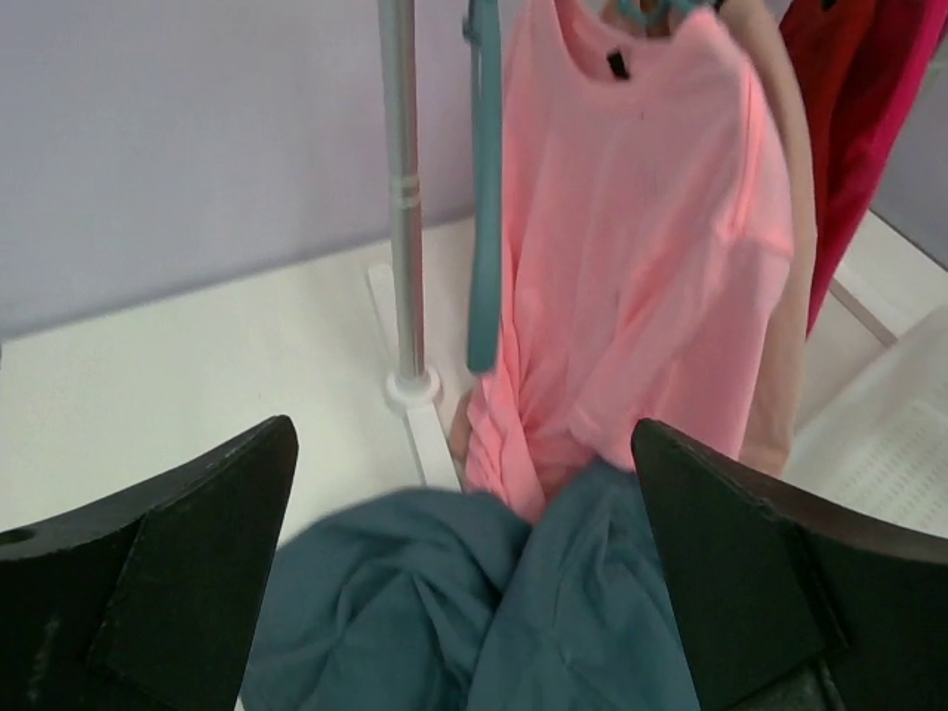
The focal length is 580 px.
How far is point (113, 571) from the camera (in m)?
0.073
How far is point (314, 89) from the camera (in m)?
0.588
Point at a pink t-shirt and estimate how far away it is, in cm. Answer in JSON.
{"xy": [649, 230], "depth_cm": 34.9}
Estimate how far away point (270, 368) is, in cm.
63.5
